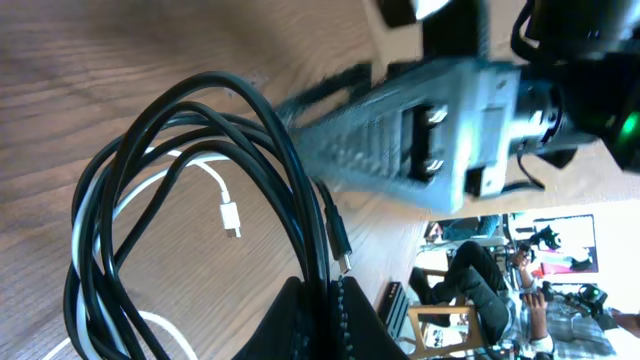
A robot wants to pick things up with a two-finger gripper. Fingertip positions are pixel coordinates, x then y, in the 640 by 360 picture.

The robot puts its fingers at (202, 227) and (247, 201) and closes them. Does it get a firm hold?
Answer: Yes

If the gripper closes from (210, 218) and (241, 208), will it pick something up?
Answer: Yes

